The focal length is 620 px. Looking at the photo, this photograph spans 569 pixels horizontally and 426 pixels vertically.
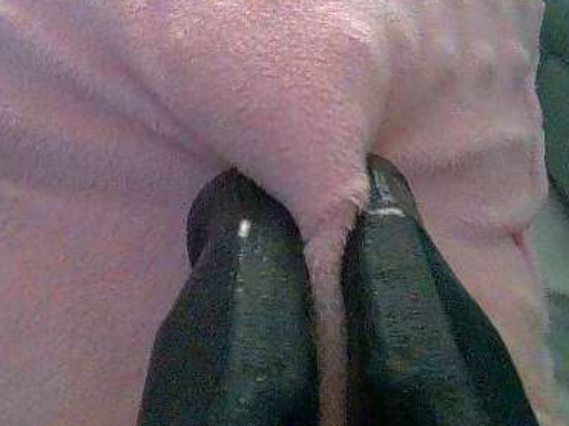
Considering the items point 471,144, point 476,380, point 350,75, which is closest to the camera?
point 476,380

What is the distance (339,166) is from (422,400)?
2.9 cm

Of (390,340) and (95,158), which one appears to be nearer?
(390,340)

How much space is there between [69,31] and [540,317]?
10.6 cm

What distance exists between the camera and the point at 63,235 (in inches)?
3.93

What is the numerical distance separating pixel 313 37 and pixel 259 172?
2.1 centimetres

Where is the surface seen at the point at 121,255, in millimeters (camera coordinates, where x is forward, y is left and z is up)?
(99, 26, -7)

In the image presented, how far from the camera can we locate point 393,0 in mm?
111

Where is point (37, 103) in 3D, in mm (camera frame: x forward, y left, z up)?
(100, 41, 18)

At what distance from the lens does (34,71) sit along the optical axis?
3.95 inches

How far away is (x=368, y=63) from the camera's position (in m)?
0.09

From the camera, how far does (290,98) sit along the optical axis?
0.261ft

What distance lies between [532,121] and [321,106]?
0.09 metres

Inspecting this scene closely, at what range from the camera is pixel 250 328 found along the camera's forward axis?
0.06 m

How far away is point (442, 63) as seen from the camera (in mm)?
122

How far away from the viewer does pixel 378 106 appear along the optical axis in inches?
3.51

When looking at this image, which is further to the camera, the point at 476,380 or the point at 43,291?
the point at 43,291

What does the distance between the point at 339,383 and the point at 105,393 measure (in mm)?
36

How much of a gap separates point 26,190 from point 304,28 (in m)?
0.05

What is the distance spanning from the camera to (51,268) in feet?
0.32

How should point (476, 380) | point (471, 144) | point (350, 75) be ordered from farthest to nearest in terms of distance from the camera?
point (471, 144) → point (350, 75) → point (476, 380)

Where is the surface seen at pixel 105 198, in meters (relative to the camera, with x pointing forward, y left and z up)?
(0.102, 0.030, 0.002)

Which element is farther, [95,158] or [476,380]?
[95,158]
